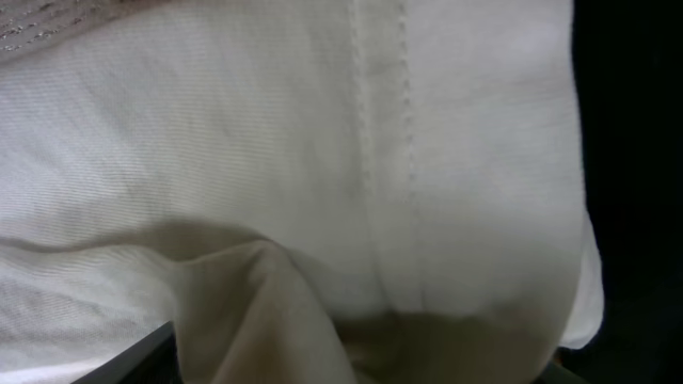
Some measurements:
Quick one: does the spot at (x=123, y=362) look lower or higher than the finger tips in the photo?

lower

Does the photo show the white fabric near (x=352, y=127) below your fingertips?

no

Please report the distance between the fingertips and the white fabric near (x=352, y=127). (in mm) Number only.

54

